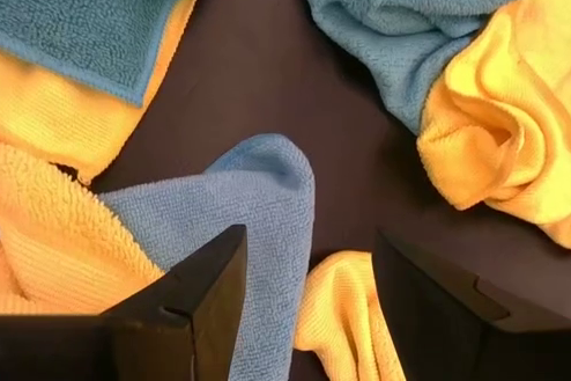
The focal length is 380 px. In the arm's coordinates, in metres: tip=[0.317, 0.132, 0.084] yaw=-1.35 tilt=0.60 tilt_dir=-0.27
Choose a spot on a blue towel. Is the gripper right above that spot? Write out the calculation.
Blue towel: pixel (253, 197)
Where the gripper would land: (261, 237)
Gap right in the picture ~ -0.003 m
Gap up in the picture ~ 0.018 m
Picture right, in the arm's axes = (cos(yaw), sin(yaw)) = (cos(-1.35), sin(-1.35)) = (0.219, -0.976)
Picture up, in the arm's axes = (-sin(yaw), cos(yaw)) = (0.976, 0.219)
Move = gap right * picture right + gap up * picture up = -0.003 * (0.219, -0.976) + 0.018 * (0.976, 0.219) = (0.017, 0.007) m
Goal = tip + move = (0.317, 0.132) + (0.017, 0.007) = (0.334, 0.139) m
Length of the move = sqrt(0.017**2 + 0.007**2) = 0.018 m
Lined up (within 0.02 m)? 0.018 < 0.02, so yes
